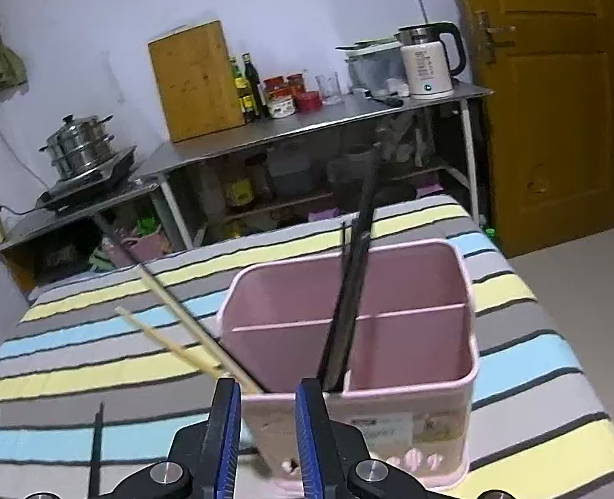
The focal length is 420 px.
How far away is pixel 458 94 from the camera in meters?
1.183

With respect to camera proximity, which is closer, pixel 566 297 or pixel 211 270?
pixel 211 270

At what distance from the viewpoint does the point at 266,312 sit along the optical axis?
29.8cm

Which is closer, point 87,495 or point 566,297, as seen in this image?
point 87,495

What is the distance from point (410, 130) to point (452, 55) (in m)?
0.386

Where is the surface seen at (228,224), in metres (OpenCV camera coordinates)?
(-0.322, -0.107, 1.706)

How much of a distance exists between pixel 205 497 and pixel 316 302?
228 millimetres

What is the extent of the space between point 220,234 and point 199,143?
0.408m

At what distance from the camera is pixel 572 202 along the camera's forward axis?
5.000 ft

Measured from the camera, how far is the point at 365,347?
0.811 feet

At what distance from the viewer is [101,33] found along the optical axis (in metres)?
1.405

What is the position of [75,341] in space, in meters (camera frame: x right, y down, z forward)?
(-0.329, 0.127, 0.518)

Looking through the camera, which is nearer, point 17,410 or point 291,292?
point 291,292

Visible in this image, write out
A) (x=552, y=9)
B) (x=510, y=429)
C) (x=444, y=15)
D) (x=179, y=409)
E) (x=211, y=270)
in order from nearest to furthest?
1. (x=510, y=429)
2. (x=179, y=409)
3. (x=211, y=270)
4. (x=552, y=9)
5. (x=444, y=15)

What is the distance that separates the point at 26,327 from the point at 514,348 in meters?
0.718

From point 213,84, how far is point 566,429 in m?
1.567

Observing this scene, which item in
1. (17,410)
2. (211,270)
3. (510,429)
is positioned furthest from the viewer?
(211,270)

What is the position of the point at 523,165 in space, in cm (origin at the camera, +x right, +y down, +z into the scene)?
(83.8, -33.3, 143.0)

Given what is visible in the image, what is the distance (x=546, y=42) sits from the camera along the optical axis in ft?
3.990

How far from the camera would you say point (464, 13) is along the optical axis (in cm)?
120.2

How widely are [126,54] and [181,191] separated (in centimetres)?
67.7

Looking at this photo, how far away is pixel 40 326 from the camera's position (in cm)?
58.2

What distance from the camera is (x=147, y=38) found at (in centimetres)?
144.7
